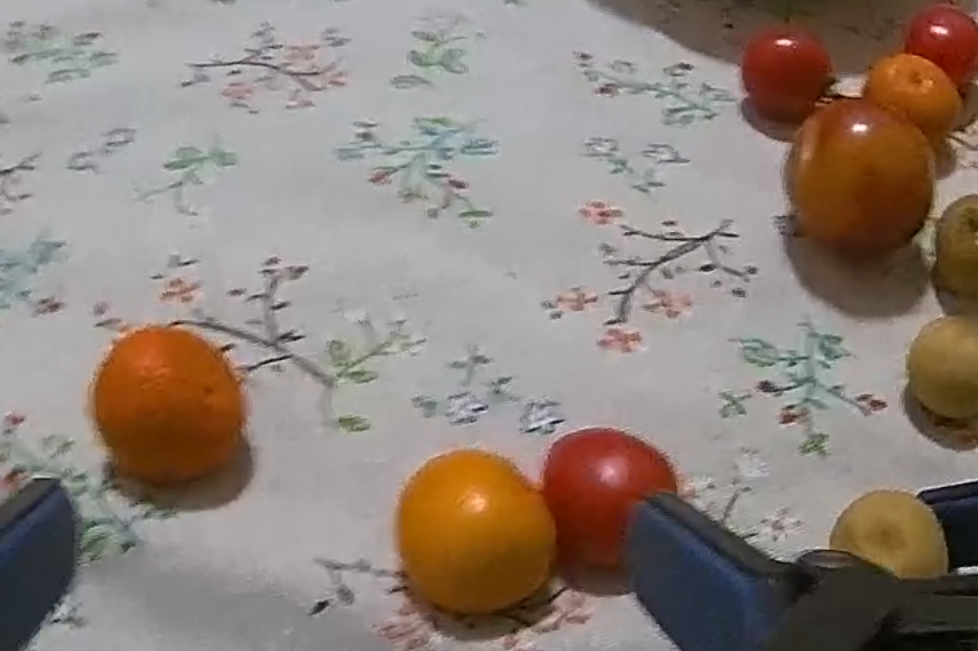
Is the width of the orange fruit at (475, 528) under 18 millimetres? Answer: No
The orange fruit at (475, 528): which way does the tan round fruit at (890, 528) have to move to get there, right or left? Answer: Left
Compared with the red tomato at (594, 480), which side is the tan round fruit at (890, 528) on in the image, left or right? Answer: Right
